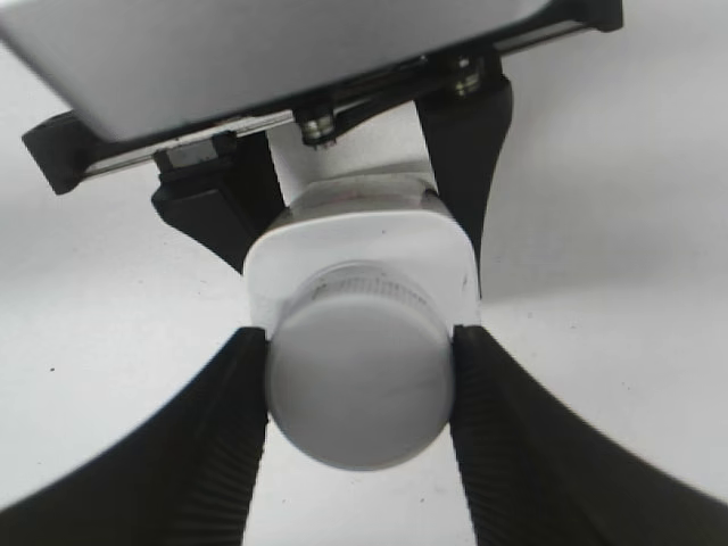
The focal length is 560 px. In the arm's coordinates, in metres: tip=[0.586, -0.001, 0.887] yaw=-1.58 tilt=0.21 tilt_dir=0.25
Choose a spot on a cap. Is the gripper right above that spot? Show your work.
Cap: pixel (358, 381)
Where the gripper would land: (361, 369)
Error right in the picture ~ 0.000 m
Error up in the picture ~ 0.004 m
Picture right, in the arm's axes = (cos(yaw), sin(yaw)) = (cos(-1.58), sin(-1.58)) = (-0.009, -1.000)
Picture up, in the arm's axes = (-sin(yaw), cos(yaw)) = (1.000, -0.009)
Move = error right * picture right + error up * picture up = 0.000 * (-0.009, -1.000) + 0.004 * (1.000, -0.009) = (0.004, 0.000) m
New position = tip + move = (0.586, -0.001) + (0.004, 0.000) = (0.590, -0.001) m
Length of the move = sqrt(0.004**2 + 0.000**2) = 0.004 m
Lined up (within 0.02 m)? 0.004 < 0.02, so yes
